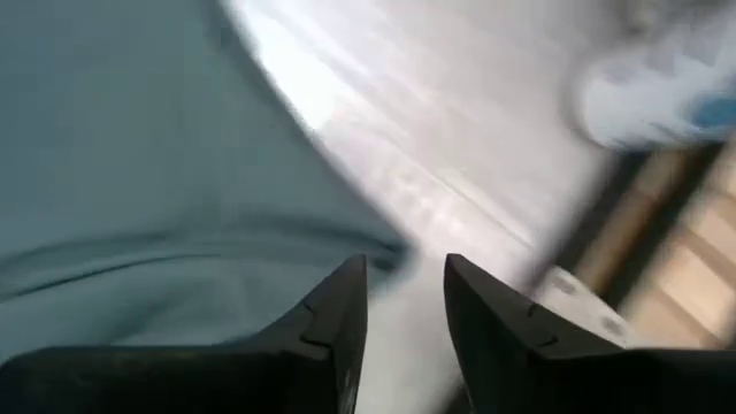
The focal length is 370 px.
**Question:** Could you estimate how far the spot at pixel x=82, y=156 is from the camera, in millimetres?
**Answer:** 223

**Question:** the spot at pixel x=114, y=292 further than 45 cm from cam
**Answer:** no

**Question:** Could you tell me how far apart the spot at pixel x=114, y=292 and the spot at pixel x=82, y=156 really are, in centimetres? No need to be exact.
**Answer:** 9

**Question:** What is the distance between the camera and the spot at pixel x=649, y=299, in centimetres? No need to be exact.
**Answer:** 33

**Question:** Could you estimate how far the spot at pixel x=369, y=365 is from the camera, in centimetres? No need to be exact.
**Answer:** 28

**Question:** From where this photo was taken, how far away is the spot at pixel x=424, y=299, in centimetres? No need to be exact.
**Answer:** 28

